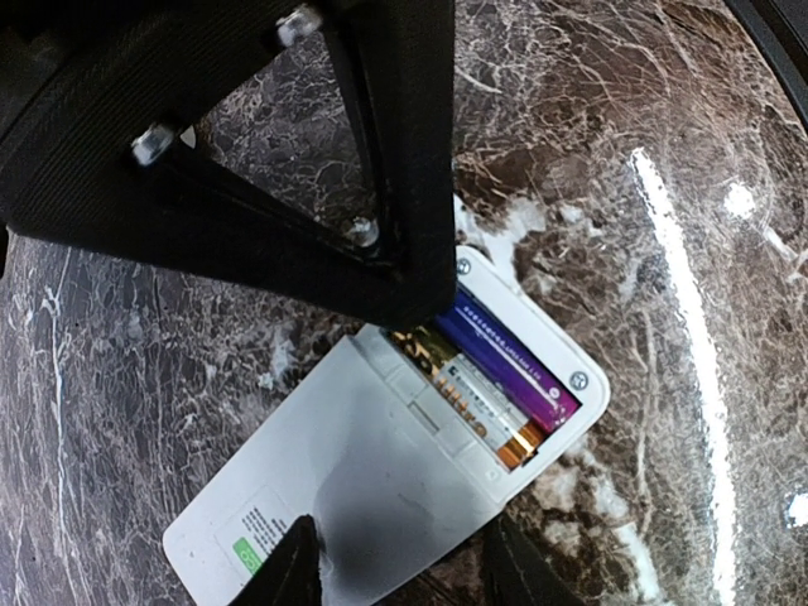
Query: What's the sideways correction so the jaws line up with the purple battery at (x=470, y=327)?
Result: About 14 mm right.
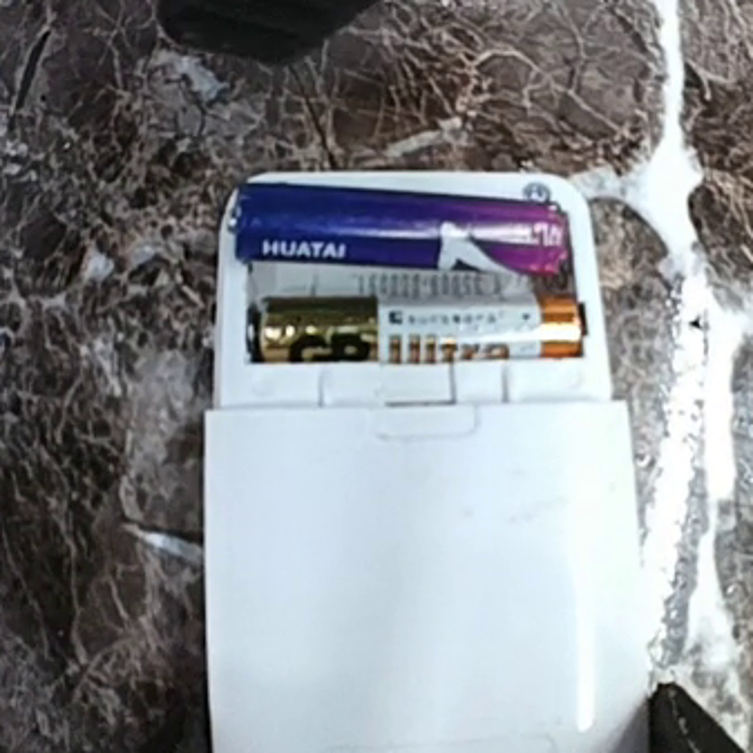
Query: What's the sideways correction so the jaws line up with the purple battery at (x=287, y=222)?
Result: About 20 mm left.
